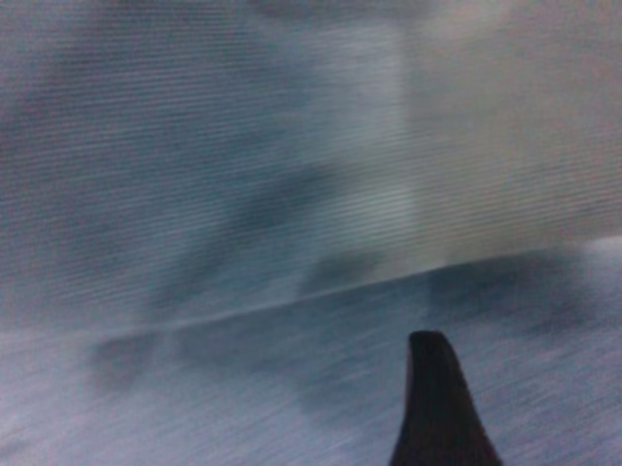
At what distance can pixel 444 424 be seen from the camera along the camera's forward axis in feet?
0.298

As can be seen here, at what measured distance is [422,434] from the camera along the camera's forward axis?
0.289 ft

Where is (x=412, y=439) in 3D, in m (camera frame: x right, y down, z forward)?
(0.014, 0.029, 0.087)

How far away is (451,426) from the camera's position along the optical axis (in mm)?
90

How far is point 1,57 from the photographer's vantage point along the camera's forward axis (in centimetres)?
11.5

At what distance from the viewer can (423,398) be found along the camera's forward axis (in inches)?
3.88

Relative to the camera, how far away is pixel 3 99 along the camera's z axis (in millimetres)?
116

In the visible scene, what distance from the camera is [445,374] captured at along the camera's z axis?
0.106 m

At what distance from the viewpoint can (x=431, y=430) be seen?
8.9cm

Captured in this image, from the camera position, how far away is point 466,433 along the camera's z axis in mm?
88
